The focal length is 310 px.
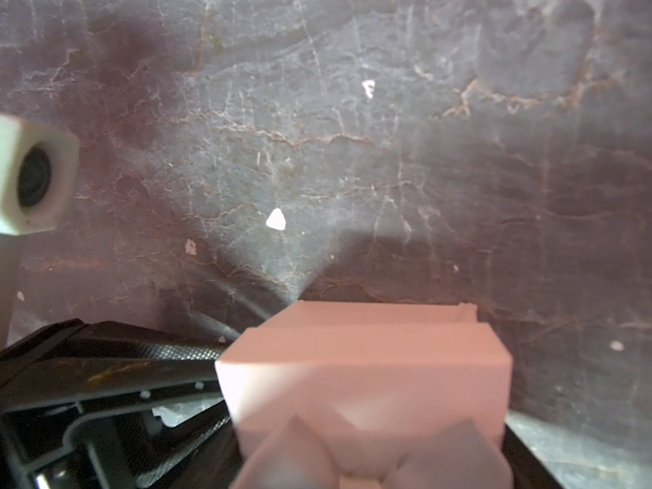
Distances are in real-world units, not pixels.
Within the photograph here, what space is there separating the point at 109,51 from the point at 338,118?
11.8cm

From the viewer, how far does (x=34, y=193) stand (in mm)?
109

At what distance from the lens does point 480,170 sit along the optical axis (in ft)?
0.326

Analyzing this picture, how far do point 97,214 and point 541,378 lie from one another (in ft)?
0.702

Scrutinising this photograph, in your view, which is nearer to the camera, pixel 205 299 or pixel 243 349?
pixel 243 349

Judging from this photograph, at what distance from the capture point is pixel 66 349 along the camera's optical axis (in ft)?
0.413

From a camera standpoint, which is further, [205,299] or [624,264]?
[205,299]

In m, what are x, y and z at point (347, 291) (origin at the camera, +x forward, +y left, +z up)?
(0.125, -0.009, -0.018)

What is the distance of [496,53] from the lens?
3.67 inches

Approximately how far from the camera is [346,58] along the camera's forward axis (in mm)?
113

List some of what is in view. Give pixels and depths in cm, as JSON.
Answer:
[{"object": "bow-topped lid", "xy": [368, 382], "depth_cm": 7.4}]

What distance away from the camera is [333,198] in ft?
0.401

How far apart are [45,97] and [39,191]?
104 mm

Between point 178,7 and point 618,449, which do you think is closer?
point 618,449

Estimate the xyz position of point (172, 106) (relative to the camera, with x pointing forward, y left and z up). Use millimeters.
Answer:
(148, 66, 56)

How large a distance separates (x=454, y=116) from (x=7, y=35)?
23.2 centimetres

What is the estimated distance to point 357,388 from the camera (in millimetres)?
74

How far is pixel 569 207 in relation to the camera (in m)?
0.090
